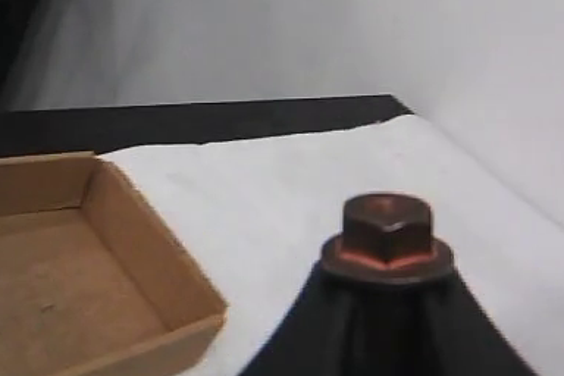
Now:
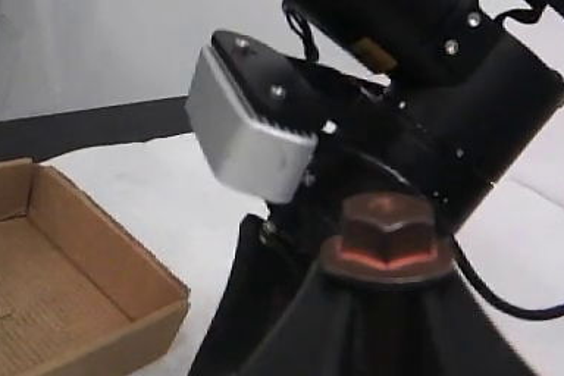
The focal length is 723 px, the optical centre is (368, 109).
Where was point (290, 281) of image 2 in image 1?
hidden
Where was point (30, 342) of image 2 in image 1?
[67, 339]
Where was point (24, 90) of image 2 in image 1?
[92, 73]
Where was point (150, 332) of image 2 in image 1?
[185, 346]
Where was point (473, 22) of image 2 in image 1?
moved
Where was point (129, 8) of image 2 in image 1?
[202, 6]
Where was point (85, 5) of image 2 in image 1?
out of view
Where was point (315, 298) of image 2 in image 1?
on the gripper
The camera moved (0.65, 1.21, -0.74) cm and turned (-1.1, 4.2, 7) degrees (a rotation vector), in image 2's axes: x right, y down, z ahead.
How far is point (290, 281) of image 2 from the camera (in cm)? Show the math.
Match in image 1: hidden, so can't triangulate
Depth by eye: about 28.4 cm
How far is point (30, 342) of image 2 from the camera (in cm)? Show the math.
Match in image 1: (67, 339)
Lens distortion: small
With the camera's turn undone = (67, 339) rotated by (1.1, -4.2, -7) degrees = (36, 370)
Parallax in y = 370 - 342 = 28 px
Pixels from centre = 370 - 109 = 261 px
Depth = (focal length * move down - pixels from centre * move ahead) / parallax = (723 * 1.21 - 261 * (-0.74)) / 28 = (874.83 - (-193.14)) / 28 = 1067.97 / 28 = 38.1 cm
